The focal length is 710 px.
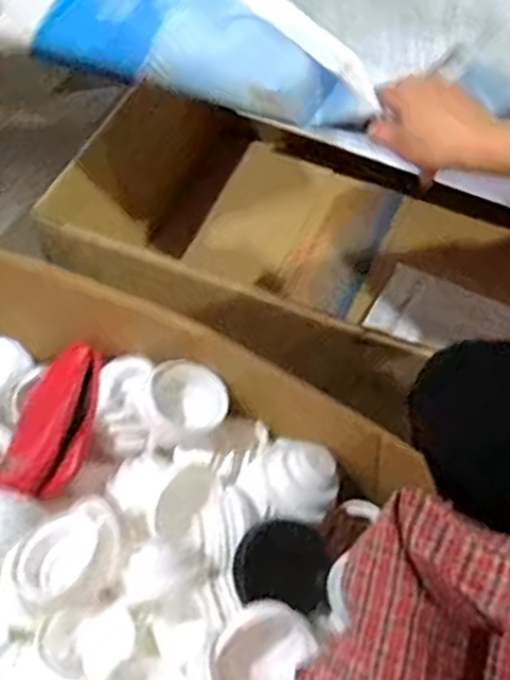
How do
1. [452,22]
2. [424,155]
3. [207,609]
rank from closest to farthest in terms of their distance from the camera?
[424,155], [207,609], [452,22]

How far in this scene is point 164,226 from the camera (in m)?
1.19

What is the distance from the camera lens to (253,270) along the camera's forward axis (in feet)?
3.64

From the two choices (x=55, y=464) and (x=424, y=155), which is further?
(x=55, y=464)

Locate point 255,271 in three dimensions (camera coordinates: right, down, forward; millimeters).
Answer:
(0, -107, 1108)

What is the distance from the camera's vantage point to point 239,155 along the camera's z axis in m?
1.18

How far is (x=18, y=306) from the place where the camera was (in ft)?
3.05

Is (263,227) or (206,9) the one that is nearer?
(206,9)

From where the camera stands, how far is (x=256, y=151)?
3.837 feet

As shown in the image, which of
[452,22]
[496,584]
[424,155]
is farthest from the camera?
[452,22]

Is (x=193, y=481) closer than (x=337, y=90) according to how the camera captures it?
No

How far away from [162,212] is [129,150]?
0.381 feet

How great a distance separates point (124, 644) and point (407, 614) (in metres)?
0.28

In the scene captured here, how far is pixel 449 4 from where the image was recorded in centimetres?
67.3

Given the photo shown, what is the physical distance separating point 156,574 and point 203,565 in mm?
49

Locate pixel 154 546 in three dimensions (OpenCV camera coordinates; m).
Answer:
(-0.087, 0.179, 0.636)

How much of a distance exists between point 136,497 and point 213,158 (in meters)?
0.65

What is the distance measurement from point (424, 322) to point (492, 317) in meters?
0.09

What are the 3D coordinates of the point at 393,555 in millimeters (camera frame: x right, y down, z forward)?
(99, 152, 512)

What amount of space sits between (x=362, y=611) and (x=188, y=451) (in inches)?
10.58

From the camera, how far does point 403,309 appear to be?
101.8 centimetres

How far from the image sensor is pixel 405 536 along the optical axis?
516 millimetres

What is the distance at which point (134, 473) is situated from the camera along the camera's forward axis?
735mm
